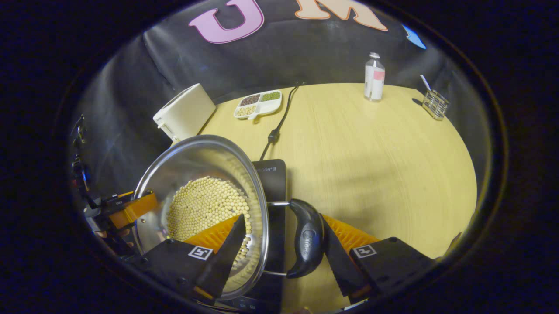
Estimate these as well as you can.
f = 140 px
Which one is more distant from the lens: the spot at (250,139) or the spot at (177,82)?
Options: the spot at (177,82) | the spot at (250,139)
the spot at (177,82)
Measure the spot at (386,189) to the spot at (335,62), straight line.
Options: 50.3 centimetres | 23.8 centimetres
50.3 centimetres
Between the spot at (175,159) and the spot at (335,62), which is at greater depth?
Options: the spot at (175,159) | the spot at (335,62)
the spot at (335,62)
